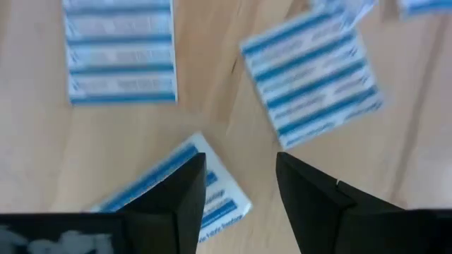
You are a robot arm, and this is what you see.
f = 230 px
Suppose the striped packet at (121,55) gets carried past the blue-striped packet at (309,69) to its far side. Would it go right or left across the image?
right

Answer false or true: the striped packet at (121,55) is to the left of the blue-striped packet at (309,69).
true

